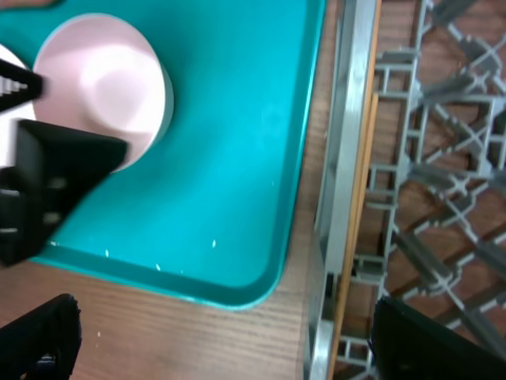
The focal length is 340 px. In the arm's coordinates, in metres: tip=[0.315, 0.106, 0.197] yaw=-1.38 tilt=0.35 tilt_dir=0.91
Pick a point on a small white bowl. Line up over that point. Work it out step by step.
Small white bowl: pixel (106, 98)
Spot straight below the gripper: (281, 192)
Gap right in the image ≈ -0.160 m
Gap up in the image ≈ 0.078 m
Image right, in the arm's axes = (cos(yaw), sin(yaw)) = (cos(-1.38), sin(-1.38)) = (0.190, -0.982)
Image up, in the arm's axes = (-sin(yaw), cos(yaw)) = (0.982, 0.190)
Move = gap right × image right + gap up × image up = -0.160 × (0.190, -0.982) + 0.078 × (0.982, 0.190) = (0.046, 0.172) m
New position = tip + move = (0.315, 0.106) + (0.046, 0.172) = (0.361, 0.278) m
Distance to move = √(0.046² + 0.172²) = 0.178 m
Already lined up (within 0.02 m)? 0.178 ≥ 0.02, so no
